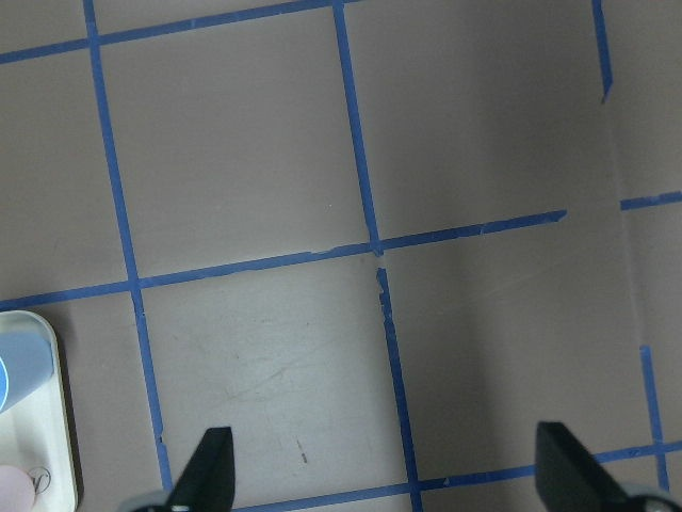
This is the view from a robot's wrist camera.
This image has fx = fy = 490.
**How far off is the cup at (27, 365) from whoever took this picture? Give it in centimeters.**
roughly 44.0 cm

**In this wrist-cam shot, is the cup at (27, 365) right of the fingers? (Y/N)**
N

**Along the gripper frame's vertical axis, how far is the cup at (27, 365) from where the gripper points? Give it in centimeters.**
6.8 cm down

